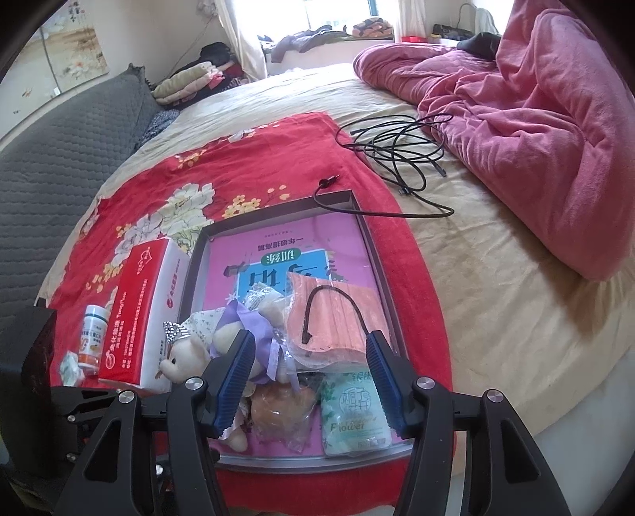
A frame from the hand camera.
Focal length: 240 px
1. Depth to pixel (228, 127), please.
approximately 72 centimeters
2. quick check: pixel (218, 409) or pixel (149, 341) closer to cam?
pixel (218, 409)
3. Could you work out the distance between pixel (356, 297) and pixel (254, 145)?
approximately 49 centimeters
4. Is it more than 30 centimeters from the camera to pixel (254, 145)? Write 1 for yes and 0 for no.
1
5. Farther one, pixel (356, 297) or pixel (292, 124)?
pixel (292, 124)
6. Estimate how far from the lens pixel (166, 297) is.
approximately 24 centimeters
